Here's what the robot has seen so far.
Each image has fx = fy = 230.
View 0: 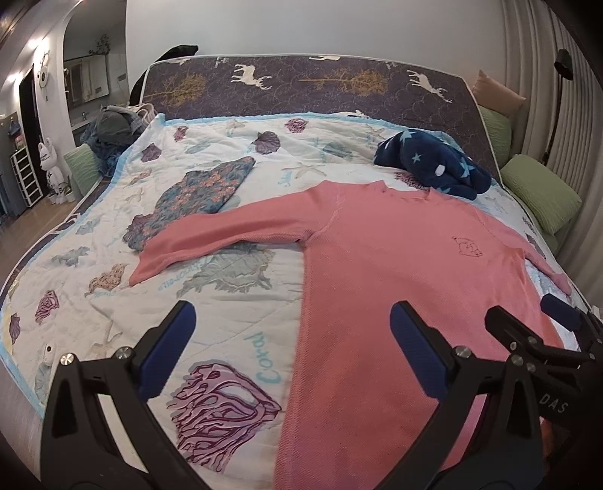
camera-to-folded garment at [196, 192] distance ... 0.515 meters
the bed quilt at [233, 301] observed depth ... 0.239 meters
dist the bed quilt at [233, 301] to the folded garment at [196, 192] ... 0.368 meters
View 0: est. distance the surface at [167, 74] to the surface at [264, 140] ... 0.866 meters
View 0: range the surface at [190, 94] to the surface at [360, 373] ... 1.336 meters
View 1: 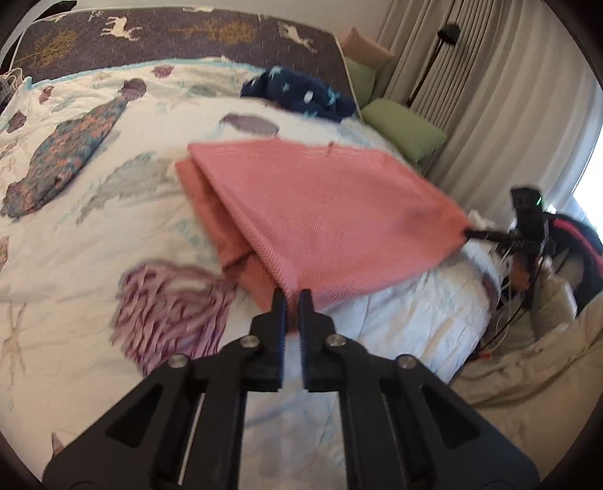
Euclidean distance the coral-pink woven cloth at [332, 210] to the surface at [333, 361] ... 0.175 meters
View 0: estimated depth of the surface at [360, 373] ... 0.168 meters
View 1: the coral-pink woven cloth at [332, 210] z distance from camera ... 0.229 meters
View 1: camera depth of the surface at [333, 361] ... 0.070 meters
